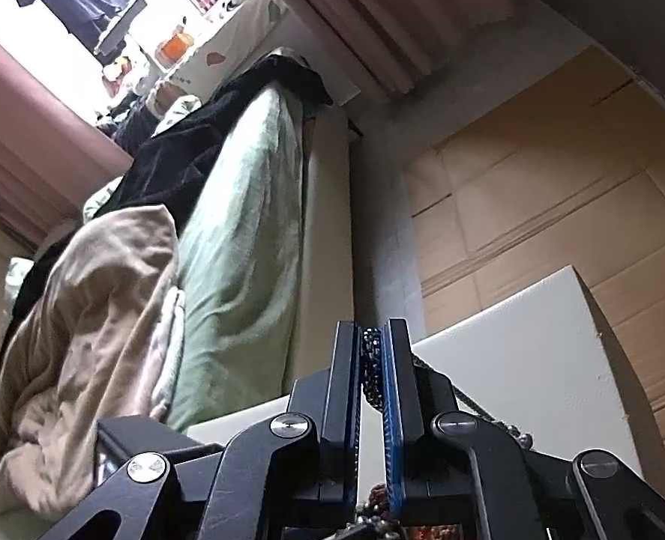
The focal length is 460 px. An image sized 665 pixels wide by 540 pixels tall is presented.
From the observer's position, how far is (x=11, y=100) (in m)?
1.558

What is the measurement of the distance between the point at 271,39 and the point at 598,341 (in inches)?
62.72

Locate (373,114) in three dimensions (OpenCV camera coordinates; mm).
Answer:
(154, -590, 1689)

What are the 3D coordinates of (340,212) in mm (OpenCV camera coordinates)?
(21, -147, 1174)

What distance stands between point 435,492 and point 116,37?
2058 mm

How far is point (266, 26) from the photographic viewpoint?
1.482 meters

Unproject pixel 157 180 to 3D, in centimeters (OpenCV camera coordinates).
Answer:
(-47.7, -23.1, 117.4)

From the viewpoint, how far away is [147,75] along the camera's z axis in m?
2.089

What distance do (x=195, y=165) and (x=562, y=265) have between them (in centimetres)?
85.6

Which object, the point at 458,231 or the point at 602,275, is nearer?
the point at 602,275

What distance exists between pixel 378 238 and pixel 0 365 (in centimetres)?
105.5

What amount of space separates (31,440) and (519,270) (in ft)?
3.503

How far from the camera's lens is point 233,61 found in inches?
62.18

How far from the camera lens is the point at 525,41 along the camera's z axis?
4.137 feet

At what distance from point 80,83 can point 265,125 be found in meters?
1.726

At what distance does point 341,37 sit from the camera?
54.75 inches

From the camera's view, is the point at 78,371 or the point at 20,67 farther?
the point at 20,67

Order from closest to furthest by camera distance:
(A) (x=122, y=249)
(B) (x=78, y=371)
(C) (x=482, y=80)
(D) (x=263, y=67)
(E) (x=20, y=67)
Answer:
(B) (x=78, y=371) < (A) (x=122, y=249) < (D) (x=263, y=67) < (C) (x=482, y=80) < (E) (x=20, y=67)

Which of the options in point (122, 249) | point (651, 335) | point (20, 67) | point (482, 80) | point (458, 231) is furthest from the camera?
point (20, 67)

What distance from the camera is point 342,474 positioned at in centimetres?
8.3

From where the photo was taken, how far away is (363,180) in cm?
147.9

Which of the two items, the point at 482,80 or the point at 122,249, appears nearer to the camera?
the point at 122,249

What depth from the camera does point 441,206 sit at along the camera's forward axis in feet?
3.748
